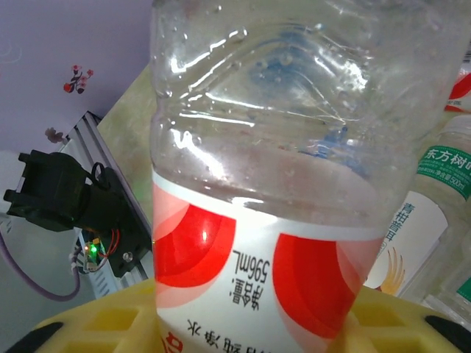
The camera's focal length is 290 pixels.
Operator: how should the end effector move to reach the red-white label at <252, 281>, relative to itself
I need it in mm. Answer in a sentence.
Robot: Getting the fingertips onto the red-white label at <252, 281> requires moving 1 millimetre to the right, 33 millimetres up and 29 millimetres back.
